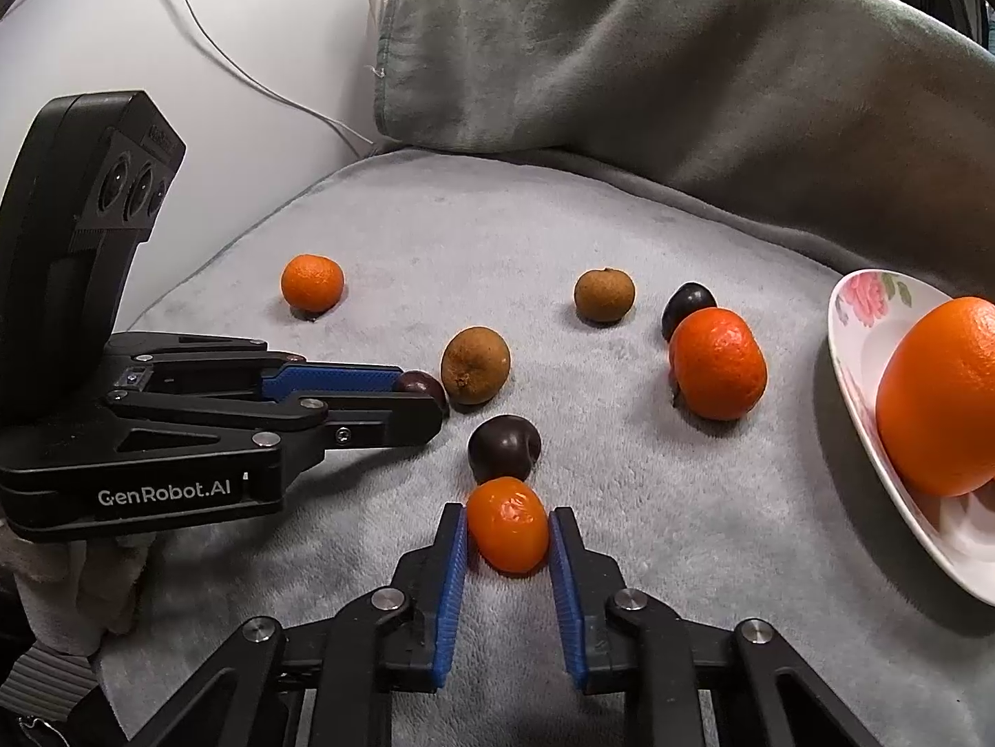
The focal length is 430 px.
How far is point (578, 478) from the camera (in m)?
0.139
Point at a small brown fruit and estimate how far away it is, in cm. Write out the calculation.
Pixel: (604, 295)
Opposite edges: (573, 297), (635, 297)
Span in pixels = 635 - 573 = 62 px
Actual span ≈ 2.7 cm
Distance = focal length * actual span / span in pixels = 430 * 2.7 / 62 = 18.7 cm
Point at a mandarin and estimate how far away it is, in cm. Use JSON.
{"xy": [719, 364], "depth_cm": 12.5}
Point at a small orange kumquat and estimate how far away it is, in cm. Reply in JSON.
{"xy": [507, 533], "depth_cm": 11.3}
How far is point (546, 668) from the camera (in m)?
0.100
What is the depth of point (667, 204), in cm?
25.7
